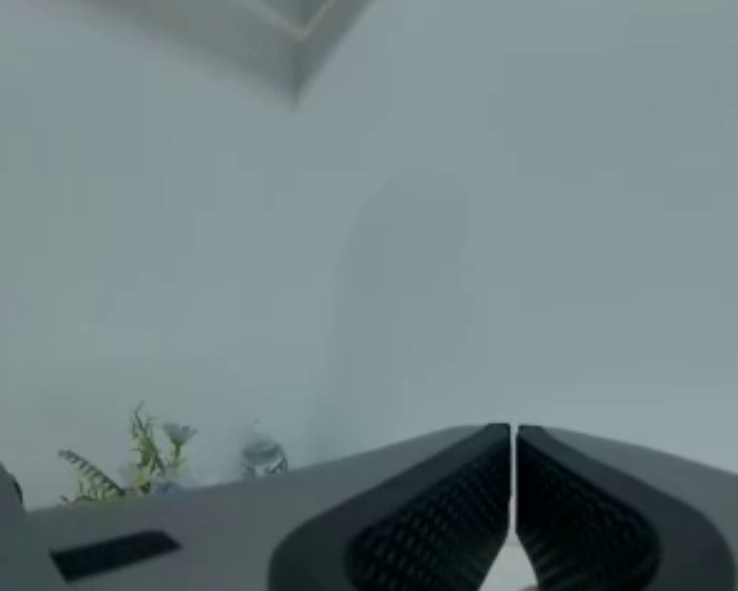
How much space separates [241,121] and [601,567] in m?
0.807

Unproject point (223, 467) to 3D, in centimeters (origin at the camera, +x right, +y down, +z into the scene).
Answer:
(-24.8, 27.6, 63.7)

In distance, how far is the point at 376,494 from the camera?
3.17 inches

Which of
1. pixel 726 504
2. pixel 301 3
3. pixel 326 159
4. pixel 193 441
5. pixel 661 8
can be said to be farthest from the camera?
pixel 301 3

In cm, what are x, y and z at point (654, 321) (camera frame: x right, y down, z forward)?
(32.2, 4.1, 35.4)

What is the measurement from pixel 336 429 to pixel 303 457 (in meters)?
0.108

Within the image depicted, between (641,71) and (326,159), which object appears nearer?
(641,71)

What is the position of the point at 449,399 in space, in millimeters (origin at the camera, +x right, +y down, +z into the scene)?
(110, 154, 548)

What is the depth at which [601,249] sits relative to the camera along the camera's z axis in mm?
393

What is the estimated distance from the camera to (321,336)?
2.361 feet

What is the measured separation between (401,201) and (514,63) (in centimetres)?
27.6

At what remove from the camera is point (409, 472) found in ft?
0.290

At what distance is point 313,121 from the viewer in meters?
0.746

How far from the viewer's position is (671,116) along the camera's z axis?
0.321 m

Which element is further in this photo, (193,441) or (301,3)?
(301,3)

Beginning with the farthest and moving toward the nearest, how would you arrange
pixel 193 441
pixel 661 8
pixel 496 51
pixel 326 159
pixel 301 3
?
pixel 301 3 → pixel 326 159 → pixel 193 441 → pixel 496 51 → pixel 661 8

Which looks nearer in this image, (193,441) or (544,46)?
(544,46)

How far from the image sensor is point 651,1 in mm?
318

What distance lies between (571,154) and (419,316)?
0.324 meters

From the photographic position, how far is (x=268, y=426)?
709mm

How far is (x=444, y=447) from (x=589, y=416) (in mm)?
415

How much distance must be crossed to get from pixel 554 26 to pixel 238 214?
61.3 cm

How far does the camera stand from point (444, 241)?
0.545m
